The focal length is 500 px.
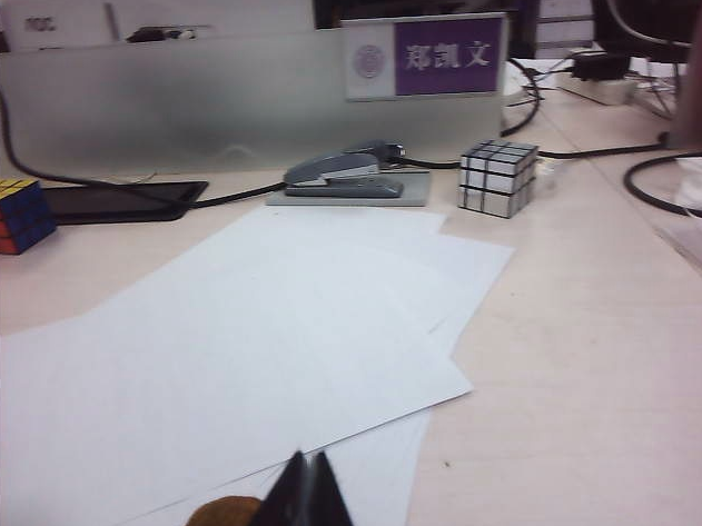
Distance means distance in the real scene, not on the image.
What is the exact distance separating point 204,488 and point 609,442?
213mm

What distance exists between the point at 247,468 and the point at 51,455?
11.7 centimetres

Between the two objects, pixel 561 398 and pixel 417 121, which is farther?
pixel 417 121

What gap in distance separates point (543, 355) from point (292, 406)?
164 millimetres

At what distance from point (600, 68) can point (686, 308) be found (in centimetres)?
61.7

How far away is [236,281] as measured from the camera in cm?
43.6

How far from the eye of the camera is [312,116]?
25.03 inches

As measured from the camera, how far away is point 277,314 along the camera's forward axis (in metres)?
0.39

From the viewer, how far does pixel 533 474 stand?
0.26m

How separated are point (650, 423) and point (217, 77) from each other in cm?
57.2

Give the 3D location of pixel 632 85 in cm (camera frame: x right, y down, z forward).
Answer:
(45.3, -28.6, 81.3)

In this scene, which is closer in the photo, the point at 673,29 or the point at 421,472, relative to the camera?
the point at 421,472

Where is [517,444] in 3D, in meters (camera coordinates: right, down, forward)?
(0.089, 0.097, 0.272)

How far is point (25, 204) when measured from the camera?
20.34 inches

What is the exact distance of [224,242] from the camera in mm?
502

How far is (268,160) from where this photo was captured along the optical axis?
676 millimetres

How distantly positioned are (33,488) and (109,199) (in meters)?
0.41

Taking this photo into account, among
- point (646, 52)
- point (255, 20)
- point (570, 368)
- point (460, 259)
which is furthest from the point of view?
point (646, 52)

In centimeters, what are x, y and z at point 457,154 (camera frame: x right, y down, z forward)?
(13.7, -14.0, 64.6)

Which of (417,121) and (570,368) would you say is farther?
(417,121)

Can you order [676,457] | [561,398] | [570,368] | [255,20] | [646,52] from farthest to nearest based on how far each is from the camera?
[646,52], [255,20], [570,368], [561,398], [676,457]

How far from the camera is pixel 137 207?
584mm

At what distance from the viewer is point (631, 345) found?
330mm
